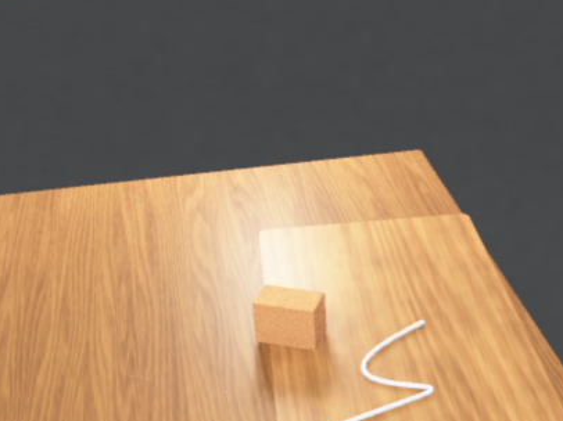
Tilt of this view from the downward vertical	62°
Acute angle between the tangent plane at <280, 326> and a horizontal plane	90°
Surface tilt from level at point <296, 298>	0°
